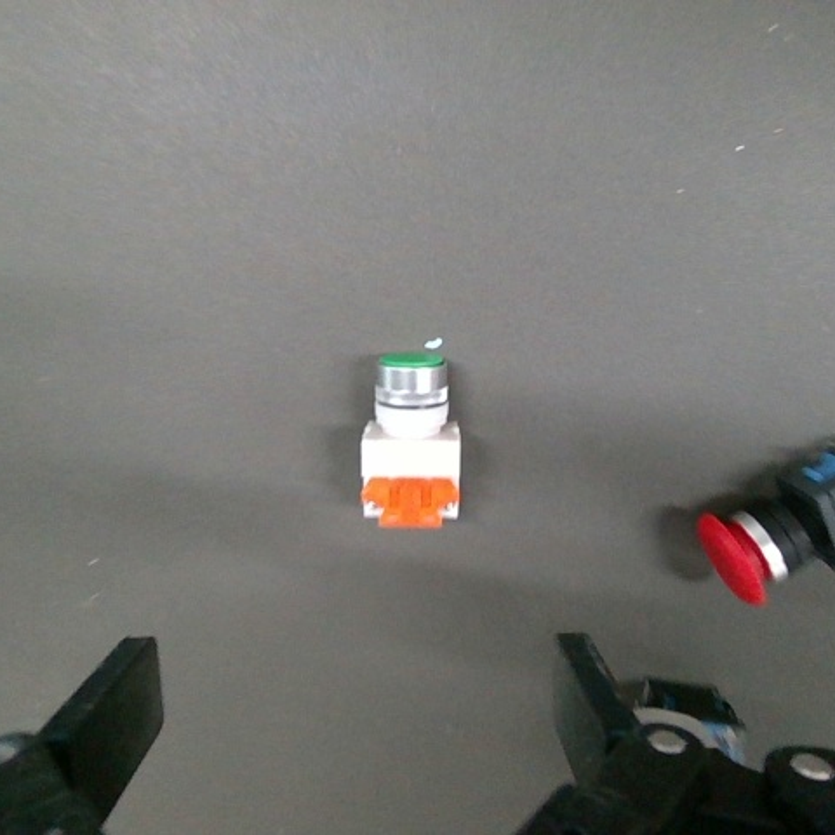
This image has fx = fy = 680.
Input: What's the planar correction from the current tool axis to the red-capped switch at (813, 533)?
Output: 17 centimeters to the right, 1 centimeter up
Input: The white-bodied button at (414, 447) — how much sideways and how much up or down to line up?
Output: 1 centimeter to the right, 5 centimeters up
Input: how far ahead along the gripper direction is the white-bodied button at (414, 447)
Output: ~9 centimeters
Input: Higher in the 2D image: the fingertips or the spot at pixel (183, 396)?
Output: the spot at pixel (183, 396)
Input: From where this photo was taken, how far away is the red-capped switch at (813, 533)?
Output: ~26 centimeters
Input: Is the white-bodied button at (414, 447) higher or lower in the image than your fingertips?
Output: higher
